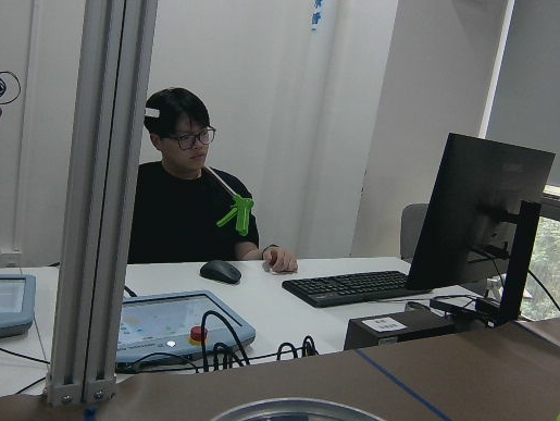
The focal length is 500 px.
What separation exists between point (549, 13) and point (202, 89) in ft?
5.961

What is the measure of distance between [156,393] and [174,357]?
0.245m

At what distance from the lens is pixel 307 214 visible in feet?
8.821

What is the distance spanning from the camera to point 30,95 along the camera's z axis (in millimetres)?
2147

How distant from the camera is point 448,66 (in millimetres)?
2542

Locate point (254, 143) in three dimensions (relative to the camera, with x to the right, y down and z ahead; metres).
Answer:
(-0.139, -0.374, 2.784)

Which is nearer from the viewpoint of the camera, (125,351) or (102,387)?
(102,387)

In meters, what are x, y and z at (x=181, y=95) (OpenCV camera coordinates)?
(-0.279, -0.325, 1.409)

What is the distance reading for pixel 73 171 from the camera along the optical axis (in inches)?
18.90

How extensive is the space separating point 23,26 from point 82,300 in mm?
1999

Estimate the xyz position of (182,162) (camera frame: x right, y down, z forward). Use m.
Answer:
(-0.287, -0.140, 1.470)

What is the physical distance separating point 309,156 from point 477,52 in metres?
1.033

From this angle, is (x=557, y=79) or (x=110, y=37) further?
(x=557, y=79)

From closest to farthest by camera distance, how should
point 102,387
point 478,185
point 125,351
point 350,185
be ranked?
1. point 102,387
2. point 125,351
3. point 478,185
4. point 350,185

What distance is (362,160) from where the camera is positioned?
240.1 cm

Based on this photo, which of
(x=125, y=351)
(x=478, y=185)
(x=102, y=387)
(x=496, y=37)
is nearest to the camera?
(x=102, y=387)

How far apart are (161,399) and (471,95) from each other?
2539 millimetres

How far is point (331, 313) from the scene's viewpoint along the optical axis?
3.822ft

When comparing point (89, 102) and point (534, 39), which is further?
point (534, 39)

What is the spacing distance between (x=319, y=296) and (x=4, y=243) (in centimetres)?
166.4

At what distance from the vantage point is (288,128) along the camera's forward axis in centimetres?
278.3

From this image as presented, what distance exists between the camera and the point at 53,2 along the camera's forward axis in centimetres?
210.8

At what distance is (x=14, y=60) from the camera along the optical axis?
2094 mm
